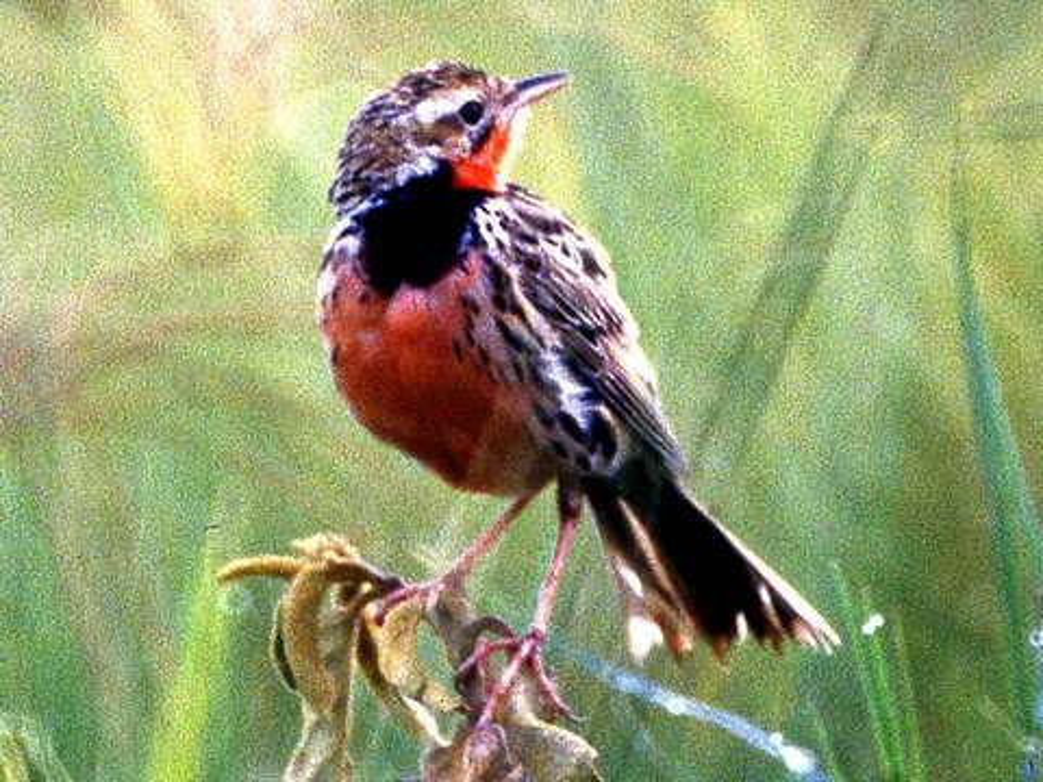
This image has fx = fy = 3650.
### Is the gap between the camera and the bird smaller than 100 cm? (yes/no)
Yes.

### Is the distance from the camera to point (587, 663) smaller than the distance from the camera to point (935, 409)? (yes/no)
Yes.

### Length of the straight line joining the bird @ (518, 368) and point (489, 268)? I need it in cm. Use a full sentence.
Point (489, 268) lies at a distance from the bird @ (518, 368) of about 3.1 cm.

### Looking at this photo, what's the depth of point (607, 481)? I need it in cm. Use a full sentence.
The photo places point (607, 481) at a depth of 79.9 cm.

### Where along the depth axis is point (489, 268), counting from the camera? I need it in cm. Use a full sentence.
The distance between the lens and point (489, 268) is 82.0 cm.

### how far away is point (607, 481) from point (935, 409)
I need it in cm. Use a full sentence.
Between point (935, 409) and point (607, 481), the distance is 7.5 cm.

